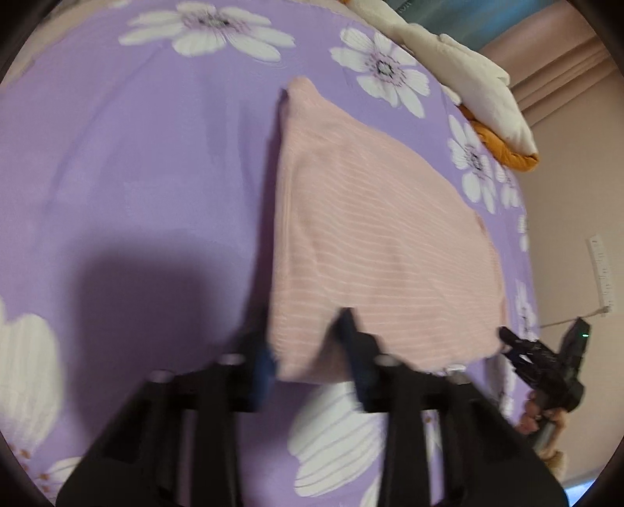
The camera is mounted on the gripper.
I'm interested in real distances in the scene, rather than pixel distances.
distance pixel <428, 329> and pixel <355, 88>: 12.8 in.
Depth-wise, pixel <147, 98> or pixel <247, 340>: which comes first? Pixel <247, 340>.
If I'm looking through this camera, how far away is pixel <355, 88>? 11.2 in.
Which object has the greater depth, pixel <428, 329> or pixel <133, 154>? Pixel <428, 329>.
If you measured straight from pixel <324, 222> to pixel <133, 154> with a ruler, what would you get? 4.8 in.
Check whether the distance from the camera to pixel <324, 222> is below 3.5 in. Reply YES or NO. NO.
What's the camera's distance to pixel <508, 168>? 23.7 in.
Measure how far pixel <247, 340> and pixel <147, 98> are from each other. 6.9 in.
